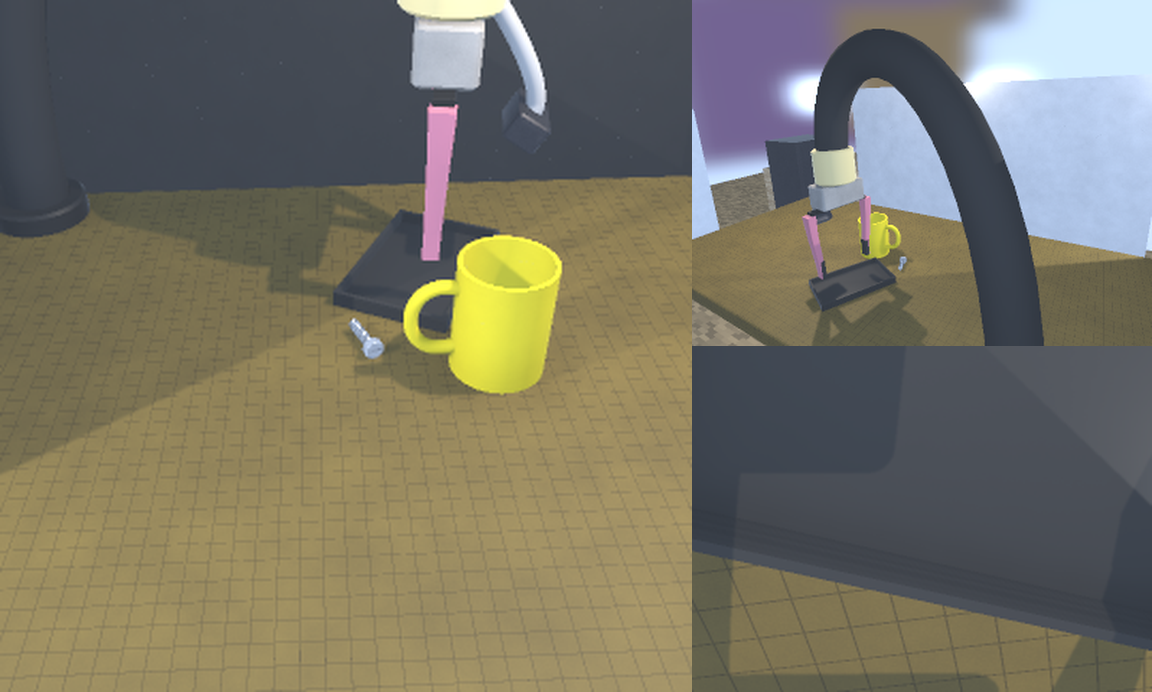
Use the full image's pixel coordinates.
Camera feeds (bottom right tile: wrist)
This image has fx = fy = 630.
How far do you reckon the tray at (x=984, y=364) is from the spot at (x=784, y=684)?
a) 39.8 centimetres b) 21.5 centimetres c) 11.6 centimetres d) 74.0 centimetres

c

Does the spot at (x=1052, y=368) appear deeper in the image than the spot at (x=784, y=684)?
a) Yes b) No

b

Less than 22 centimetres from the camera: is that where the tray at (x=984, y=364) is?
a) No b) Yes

b

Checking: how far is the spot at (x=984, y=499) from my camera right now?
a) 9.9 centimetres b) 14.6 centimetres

b

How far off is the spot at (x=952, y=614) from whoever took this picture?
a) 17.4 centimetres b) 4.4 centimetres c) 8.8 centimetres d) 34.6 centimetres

a

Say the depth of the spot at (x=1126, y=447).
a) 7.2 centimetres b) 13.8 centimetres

b

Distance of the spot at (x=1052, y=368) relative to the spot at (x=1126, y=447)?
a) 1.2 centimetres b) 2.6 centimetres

b

